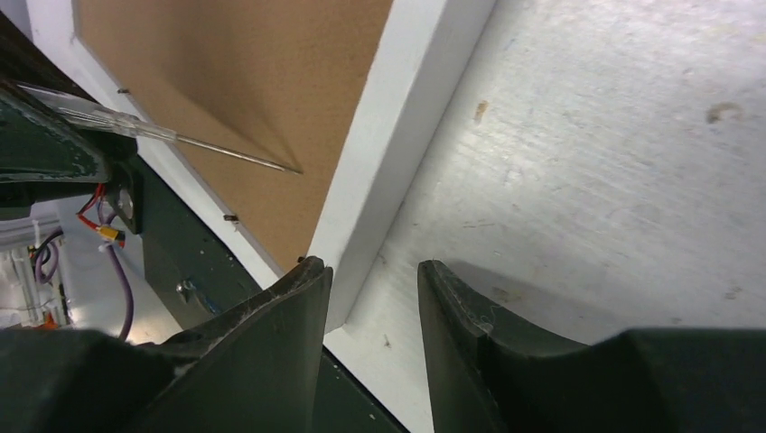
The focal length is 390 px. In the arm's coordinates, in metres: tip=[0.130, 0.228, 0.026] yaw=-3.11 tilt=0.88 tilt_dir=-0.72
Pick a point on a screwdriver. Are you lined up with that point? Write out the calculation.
Screwdriver: at (83, 113)
Where the gripper would land if it went straight down: (407, 247)
Gap right in the image ≈ -0.099 m
Gap up in the image ≈ 0.054 m
Image right, in the arm's axes = (cos(yaw), sin(yaw)) = (cos(-3.11), sin(-3.11)) = (-1.000, -0.032)
Image up, in the arm's axes = (-sin(yaw), cos(yaw)) = (0.032, -1.000)
Move = gap right × image right + gap up × image up = -0.099 × (-1.000, -0.032) + 0.054 × (0.032, -1.000) = (0.101, -0.051) m
New position = tip + move = (0.130, 0.228) + (0.101, -0.051) = (0.231, 0.177) m
Length of the move = √(0.101² + (-0.051)²) = 0.113 m
Lined up (within 0.02 m)? 0.113 ≥ 0.02, so no
